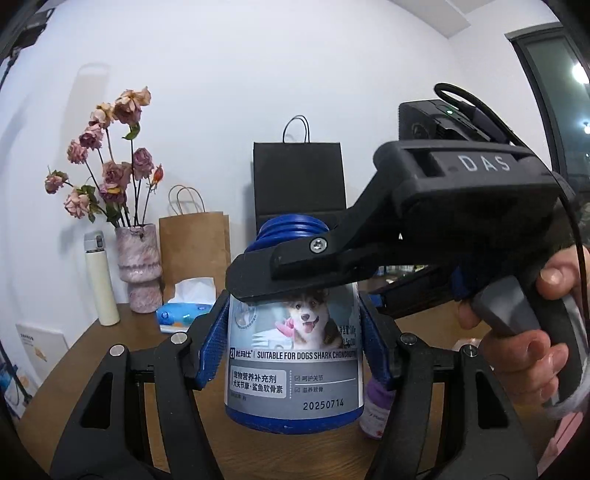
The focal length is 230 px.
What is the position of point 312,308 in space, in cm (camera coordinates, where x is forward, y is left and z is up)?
(7.5, -0.6, -2.5)

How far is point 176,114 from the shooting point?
570 millimetres

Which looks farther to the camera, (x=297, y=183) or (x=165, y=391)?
(x=297, y=183)

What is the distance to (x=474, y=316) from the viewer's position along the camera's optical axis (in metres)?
0.086

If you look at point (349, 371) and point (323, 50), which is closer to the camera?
point (349, 371)

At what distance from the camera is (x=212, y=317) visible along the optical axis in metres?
0.085

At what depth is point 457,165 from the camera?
0.044 metres

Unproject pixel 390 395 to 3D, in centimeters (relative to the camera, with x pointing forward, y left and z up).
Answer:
(15.5, -8.8, -14.6)

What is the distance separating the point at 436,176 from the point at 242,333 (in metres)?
0.078

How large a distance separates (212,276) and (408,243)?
0.565 m

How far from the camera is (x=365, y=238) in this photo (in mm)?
64

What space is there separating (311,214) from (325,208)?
0.041 metres

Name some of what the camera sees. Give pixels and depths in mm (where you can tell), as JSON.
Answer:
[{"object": "wooden table", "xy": [92, 365]}, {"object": "black paper bag", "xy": [298, 180], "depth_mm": 588}, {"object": "cream flask", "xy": [100, 281]}, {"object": "pink vase", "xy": [139, 265], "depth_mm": 475}, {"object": "tissue box", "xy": [185, 310], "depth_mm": 417}, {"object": "brown paper bag", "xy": [195, 251], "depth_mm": 564}]

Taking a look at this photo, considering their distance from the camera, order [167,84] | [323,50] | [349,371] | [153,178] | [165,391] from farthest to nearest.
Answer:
[323,50] → [167,84] → [153,178] → [349,371] → [165,391]

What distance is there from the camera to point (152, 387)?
0.778 ft

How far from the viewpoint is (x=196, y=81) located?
574 mm

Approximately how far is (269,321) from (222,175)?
0.638m

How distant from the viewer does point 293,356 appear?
2.65 inches
